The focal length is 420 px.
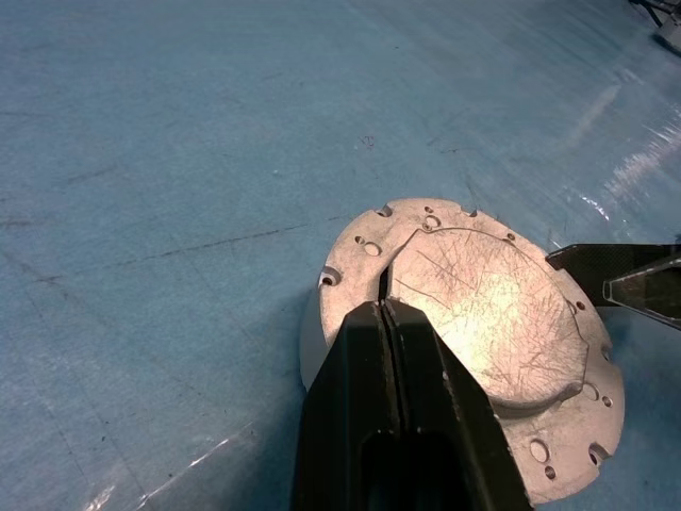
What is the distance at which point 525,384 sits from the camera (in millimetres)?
106

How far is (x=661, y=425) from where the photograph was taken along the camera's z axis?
0.179m

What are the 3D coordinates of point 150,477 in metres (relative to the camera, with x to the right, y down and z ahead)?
(-0.049, 0.056, 0.107)

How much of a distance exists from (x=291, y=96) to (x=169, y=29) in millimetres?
81

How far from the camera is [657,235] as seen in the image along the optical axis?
0.942 ft

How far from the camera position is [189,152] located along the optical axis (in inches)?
7.19

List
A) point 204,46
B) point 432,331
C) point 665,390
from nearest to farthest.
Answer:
point 432,331 < point 665,390 < point 204,46

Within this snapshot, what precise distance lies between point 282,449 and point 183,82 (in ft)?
0.595

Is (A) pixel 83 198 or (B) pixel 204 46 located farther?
(B) pixel 204 46

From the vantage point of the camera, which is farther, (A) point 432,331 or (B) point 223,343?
(B) point 223,343

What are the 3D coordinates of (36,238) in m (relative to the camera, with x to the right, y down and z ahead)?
(-0.099, -0.007, 0.136)

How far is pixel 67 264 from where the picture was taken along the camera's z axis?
134 millimetres

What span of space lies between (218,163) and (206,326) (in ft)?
0.263

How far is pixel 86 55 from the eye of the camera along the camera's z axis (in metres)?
0.200

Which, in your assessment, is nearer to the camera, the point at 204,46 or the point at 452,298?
the point at 452,298

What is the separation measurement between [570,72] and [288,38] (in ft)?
1.057

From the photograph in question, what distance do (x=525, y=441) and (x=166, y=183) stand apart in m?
0.152

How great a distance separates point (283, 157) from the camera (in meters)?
0.200

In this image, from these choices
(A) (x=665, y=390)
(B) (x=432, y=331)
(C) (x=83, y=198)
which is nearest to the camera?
(B) (x=432, y=331)

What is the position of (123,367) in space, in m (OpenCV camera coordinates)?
(-0.063, 0.031, 0.121)

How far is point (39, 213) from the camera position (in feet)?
0.464

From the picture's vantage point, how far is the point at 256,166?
19.1 centimetres

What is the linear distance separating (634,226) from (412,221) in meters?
0.236
